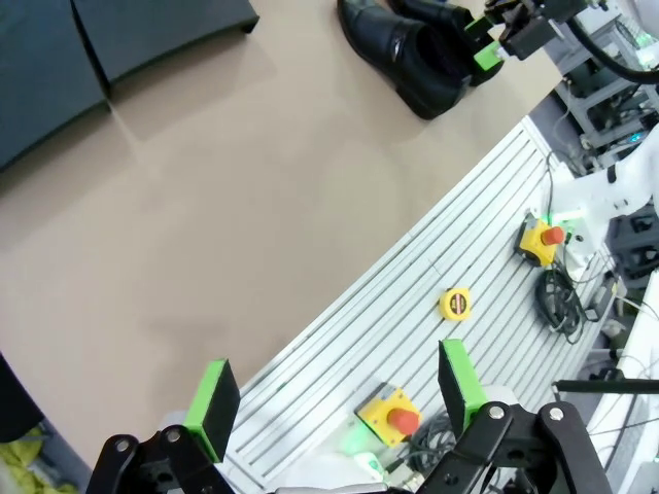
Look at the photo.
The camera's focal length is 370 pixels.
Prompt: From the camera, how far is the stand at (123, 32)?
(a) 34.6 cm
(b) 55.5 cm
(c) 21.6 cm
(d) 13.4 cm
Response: a

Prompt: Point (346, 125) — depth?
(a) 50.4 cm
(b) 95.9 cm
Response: a

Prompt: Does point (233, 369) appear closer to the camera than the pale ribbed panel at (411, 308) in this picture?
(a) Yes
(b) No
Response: a

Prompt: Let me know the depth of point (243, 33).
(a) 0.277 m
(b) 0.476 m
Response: b

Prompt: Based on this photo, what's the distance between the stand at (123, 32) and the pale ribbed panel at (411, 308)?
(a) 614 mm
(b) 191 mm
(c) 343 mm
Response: a

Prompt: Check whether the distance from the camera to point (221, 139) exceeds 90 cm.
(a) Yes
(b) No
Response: b

